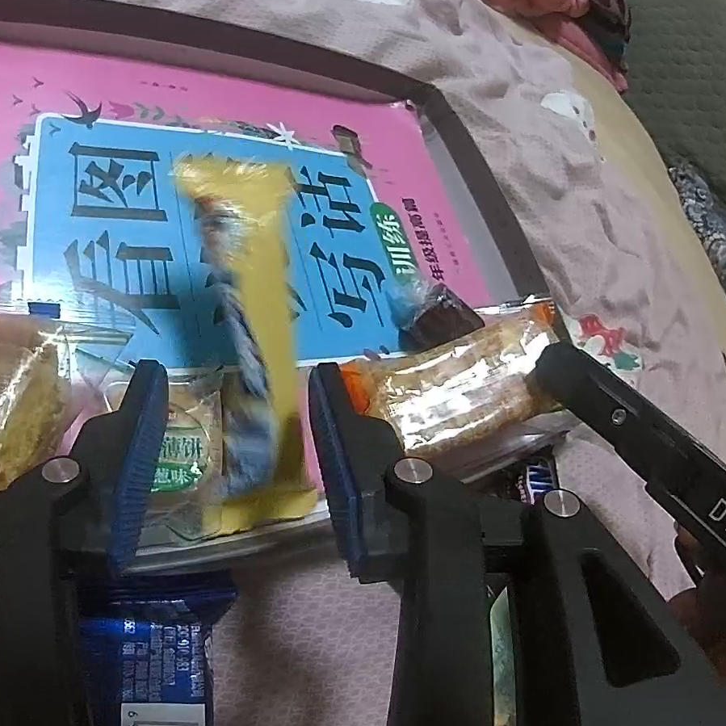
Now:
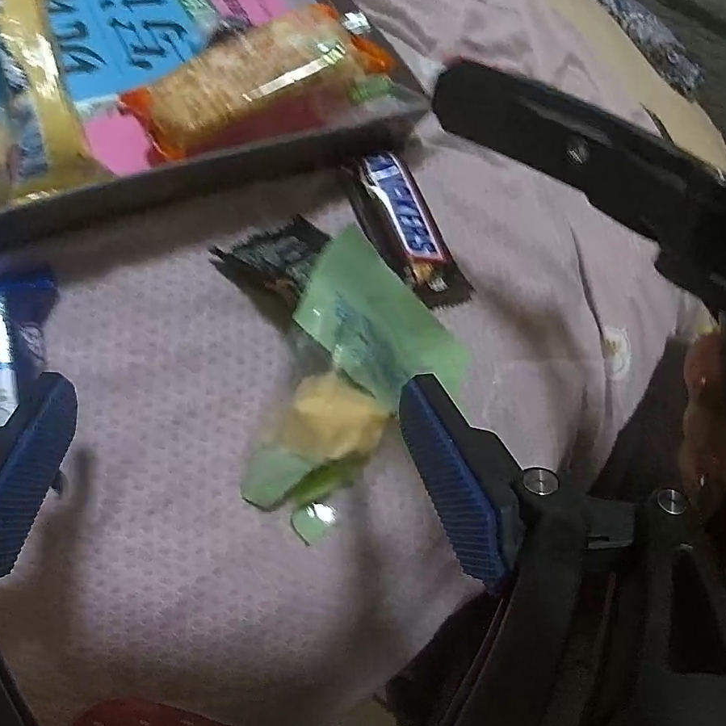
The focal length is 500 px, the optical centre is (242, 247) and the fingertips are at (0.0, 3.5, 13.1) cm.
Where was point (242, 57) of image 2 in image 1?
[470, 367]
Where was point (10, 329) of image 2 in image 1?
[201, 661]
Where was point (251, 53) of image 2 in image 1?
[479, 363]
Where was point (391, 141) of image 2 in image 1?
[549, 442]
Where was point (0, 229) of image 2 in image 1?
[200, 563]
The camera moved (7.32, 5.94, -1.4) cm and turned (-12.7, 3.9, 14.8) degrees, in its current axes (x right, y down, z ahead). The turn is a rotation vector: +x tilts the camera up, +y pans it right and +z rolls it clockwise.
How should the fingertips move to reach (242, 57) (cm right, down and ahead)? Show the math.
In image 1: (470, 367)
Lens distortion: too large to triangulate
Depth by eye ~ 18.1 cm
Right of the camera ~ 0.0 cm
Down from the camera ~ -7.2 cm
From the fingertips = (right, down, depth) - fingertips = (0.0, -7.2, 18.1) - (0.0, 3.5, 13.1) = (0.0, -10.7, 5.0) cm
Between the fingers? no
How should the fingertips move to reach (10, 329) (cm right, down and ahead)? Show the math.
In image 1: (201, 661)
Lens distortion: too large to triangulate
Depth by eye ~ 13.0 cm
Right of the camera ~ -6.6 cm
Down from the camera ~ 2.3 cm
From the fingertips = (right, down, depth) - fingertips = (-6.6, 2.3, 13.0) - (0.0, 3.5, 13.1) = (-6.6, -1.2, -0.1) cm
Between the fingers? no
